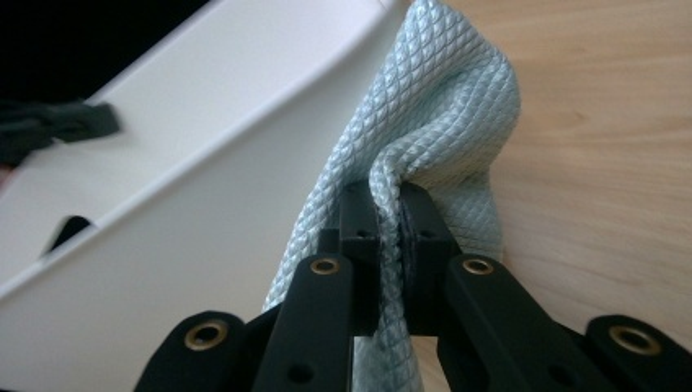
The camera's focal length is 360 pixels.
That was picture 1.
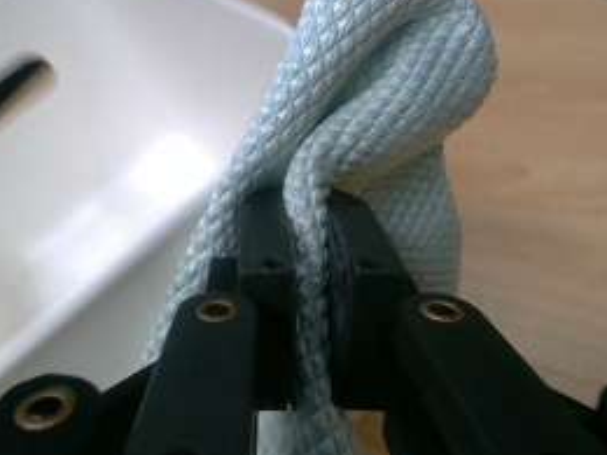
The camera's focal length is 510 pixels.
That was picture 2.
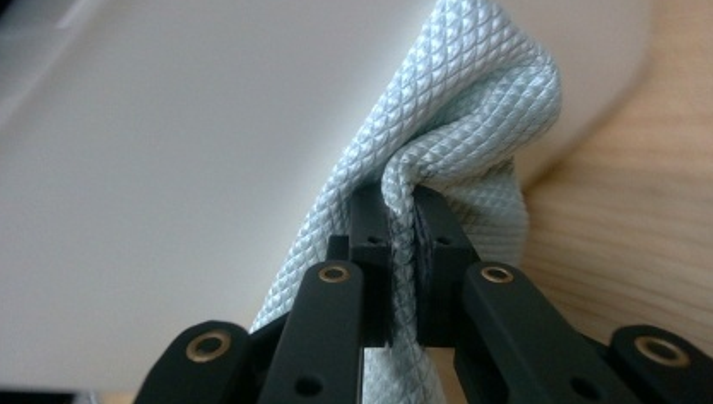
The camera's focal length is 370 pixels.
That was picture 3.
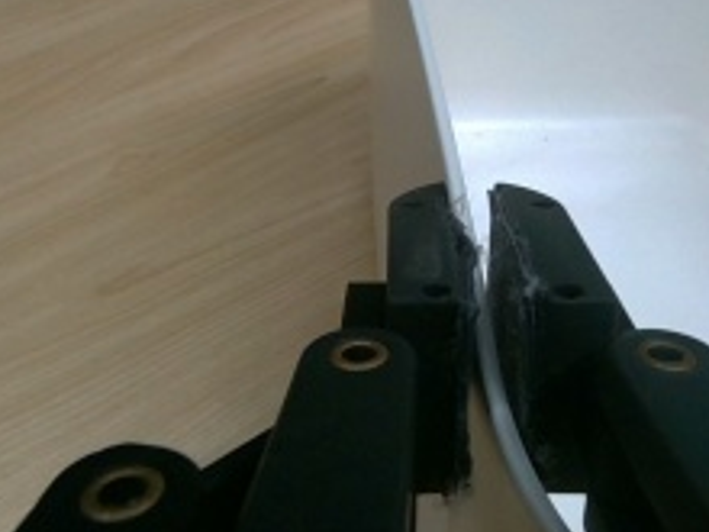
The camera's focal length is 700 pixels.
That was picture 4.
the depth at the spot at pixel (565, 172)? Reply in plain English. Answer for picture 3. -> The spot at pixel (565, 172) lies at roughly 0.152 m from the camera.
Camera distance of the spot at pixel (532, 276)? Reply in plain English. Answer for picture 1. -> Looking through the camera, the spot at pixel (532, 276) is about 0.176 m away.
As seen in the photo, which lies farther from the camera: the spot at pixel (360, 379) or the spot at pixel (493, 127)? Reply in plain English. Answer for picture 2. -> Between the spot at pixel (493, 127) and the spot at pixel (360, 379), the one that lies farther from the camera is the spot at pixel (493, 127).
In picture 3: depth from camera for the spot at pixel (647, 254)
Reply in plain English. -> The camera sees the spot at pixel (647, 254) at a depth of 0.123 m.
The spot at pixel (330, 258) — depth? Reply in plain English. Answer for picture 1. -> The spot at pixel (330, 258) appears at a camera distance of 0.074 m.
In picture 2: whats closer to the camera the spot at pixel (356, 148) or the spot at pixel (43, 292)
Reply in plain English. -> Of the spot at pixel (356, 148) and the spot at pixel (43, 292), the one in front from the camera's view is the spot at pixel (356, 148).
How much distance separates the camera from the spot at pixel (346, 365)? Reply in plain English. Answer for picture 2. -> The depth at the spot at pixel (346, 365) is 0.078 m.
